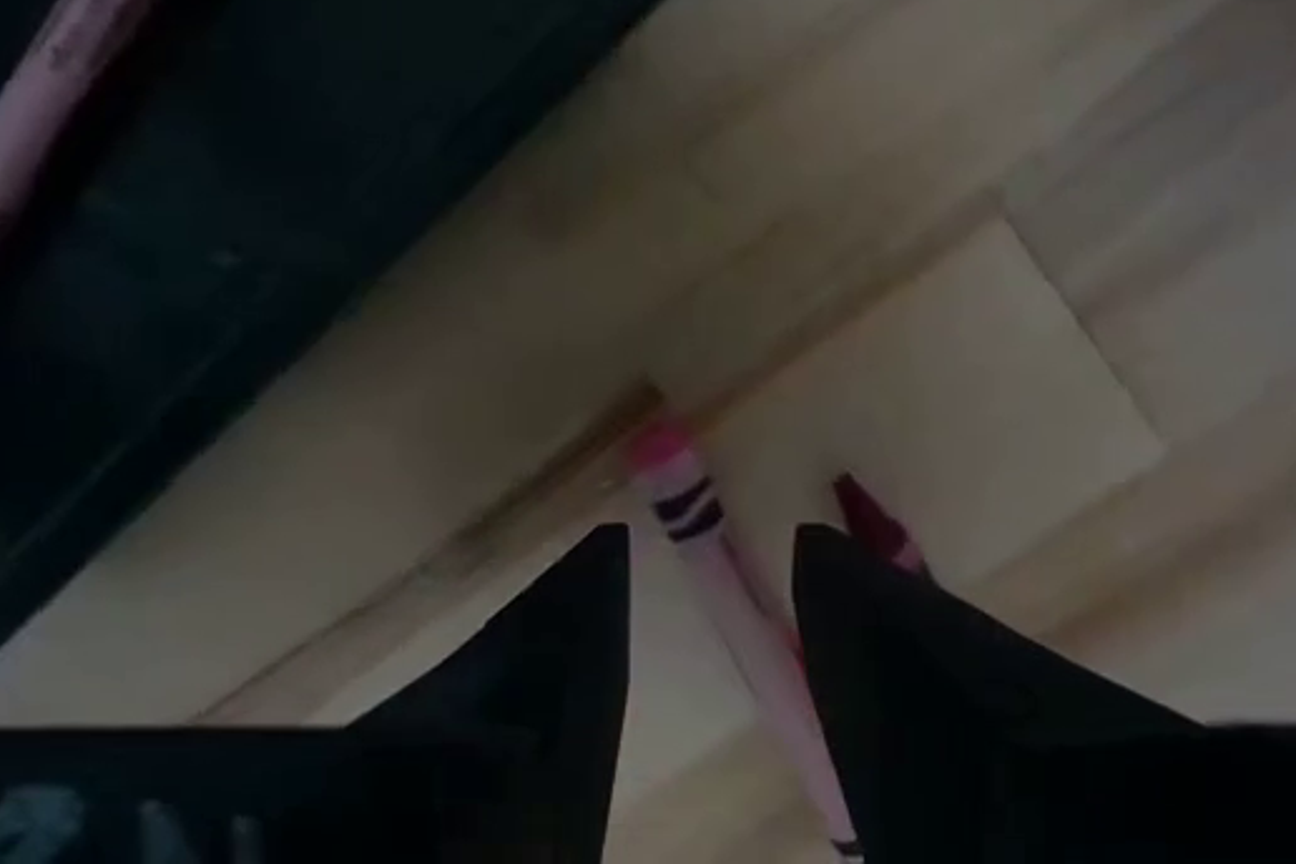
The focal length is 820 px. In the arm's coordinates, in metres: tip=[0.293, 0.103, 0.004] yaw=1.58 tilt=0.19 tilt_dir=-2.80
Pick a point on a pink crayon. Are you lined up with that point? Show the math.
Pink crayon: pixel (707, 576)
Spot straight below the gripper: (722, 538)
Error right in the image ≈ -0.002 m
Error up in the image ≈ -0.006 m
Image right, in the arm's axes = (cos(yaw), sin(yaw)) = (cos(1.58), sin(1.58)) = (-0.009, 1.000)
Image up, in the arm's axes = (-sin(yaw), cos(yaw)) = (-1.000, -0.009)
Move = error right · image right + error up · image up = -0.002 · (-0.009, 1.000) + (-0.006) · (-1.000, -0.009) = (0.006, -0.002) m
Goal = tip + move = (0.293, 0.103) + (0.006, -0.002) = (0.299, 0.101) m
Distance to move = √(0.006² + (-0.002)²) = 0.006 m
Lined up (within 0.02 m)? 0.006 < 0.02, so yes
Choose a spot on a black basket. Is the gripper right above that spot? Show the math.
Black basket: pixel (219, 262)
Spot straight below the gripper: (722, 538)
Error right in the image ≈ -0.073 m
Error up in the image ≈ 0.040 m
Image right, in the arm's axes = (cos(yaw), sin(yaw)) = (cos(1.58), sin(1.58)) = (-0.009, 1.000)
Image up, in the arm's axes = (-sin(yaw), cos(yaw)) = (-1.000, -0.009)
Move = error right · image right + error up · image up = -0.073 · (-0.009, 1.000) + 0.040 · (-1.000, -0.009) = (-0.039, -0.073) m
Goal = tip + move = (0.293, 0.103) + (-0.039, -0.073) = (0.254, 0.030) m
Distance to move = √((-0.039)² + (-0.073)²) = 0.083 m
Lined up (within 0.02 m)? 0.083 ≥ 0.02, so no
